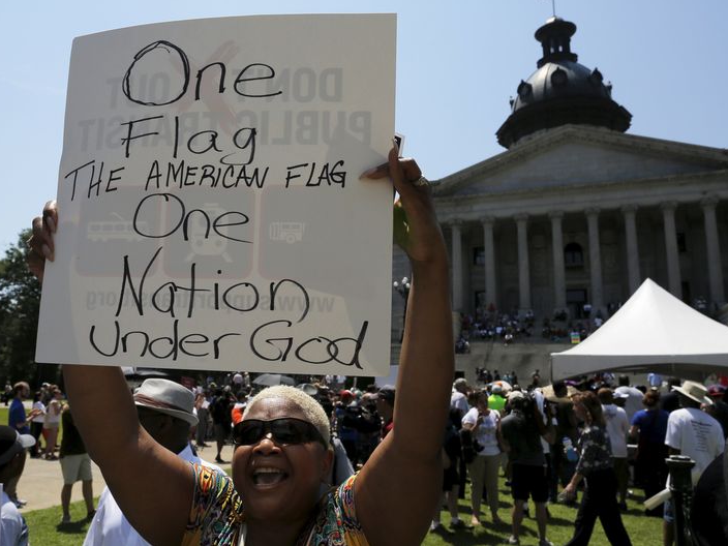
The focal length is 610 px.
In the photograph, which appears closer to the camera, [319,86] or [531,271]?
[319,86]

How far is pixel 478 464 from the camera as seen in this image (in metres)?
9.66

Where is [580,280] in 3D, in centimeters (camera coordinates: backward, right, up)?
(-4971, 1753, -63)

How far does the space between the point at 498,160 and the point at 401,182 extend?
48408 millimetres

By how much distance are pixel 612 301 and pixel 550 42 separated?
34.9 meters

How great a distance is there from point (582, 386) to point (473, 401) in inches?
216

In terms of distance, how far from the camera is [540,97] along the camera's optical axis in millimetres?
61374

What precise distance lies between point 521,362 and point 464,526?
27811 millimetres

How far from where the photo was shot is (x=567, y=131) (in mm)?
46655

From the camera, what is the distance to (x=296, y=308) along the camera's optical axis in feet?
6.06

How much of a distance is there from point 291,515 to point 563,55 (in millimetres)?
73459

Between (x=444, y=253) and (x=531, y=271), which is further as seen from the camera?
(x=531, y=271)

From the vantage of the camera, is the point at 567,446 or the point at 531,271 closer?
the point at 567,446

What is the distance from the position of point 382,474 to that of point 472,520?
28.6 ft

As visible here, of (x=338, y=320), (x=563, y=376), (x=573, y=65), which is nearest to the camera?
(x=338, y=320)

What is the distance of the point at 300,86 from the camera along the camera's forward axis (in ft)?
6.51

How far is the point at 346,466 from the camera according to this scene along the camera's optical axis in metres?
4.63

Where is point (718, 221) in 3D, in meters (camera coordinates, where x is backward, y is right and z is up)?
(-47.04, 27.01, 3.91)

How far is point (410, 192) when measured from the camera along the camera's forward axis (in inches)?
71.7

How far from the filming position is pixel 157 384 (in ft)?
11.7

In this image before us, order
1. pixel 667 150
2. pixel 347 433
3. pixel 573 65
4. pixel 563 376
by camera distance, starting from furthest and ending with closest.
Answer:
pixel 573 65 > pixel 667 150 > pixel 563 376 > pixel 347 433

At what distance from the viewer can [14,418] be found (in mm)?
12706

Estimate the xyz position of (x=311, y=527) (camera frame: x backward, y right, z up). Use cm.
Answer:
(-192, -16, -80)
